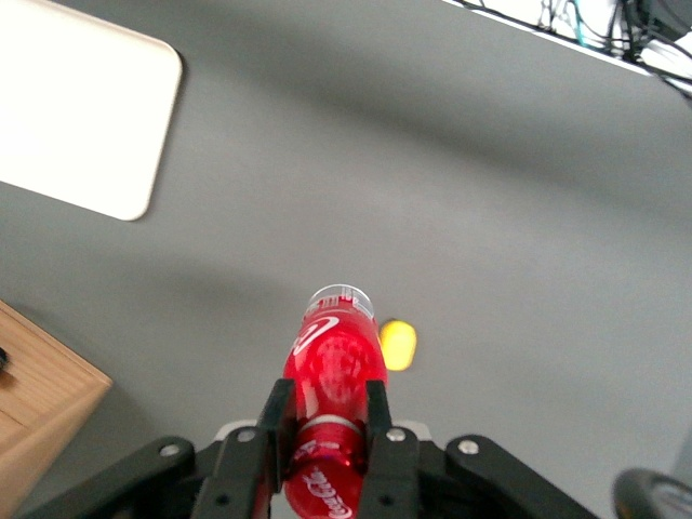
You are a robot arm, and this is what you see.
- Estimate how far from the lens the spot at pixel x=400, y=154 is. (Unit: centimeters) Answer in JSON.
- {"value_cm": 62.7}
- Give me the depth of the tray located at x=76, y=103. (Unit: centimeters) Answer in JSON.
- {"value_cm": 60.7}
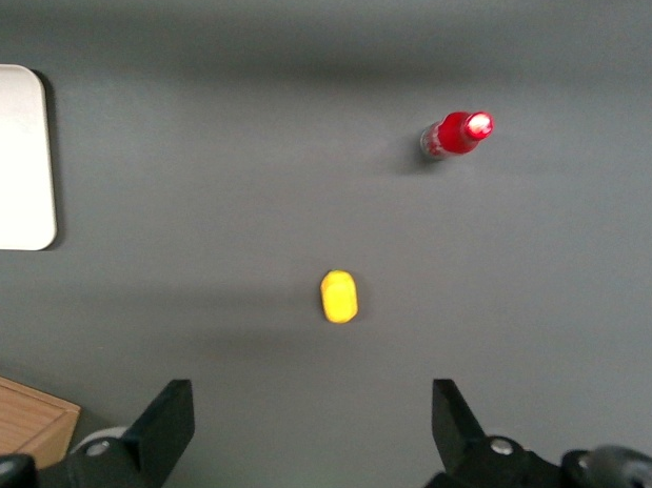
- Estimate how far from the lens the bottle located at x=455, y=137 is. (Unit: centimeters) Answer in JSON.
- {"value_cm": 44.8}
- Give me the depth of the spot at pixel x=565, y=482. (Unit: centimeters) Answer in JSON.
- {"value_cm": 8.8}
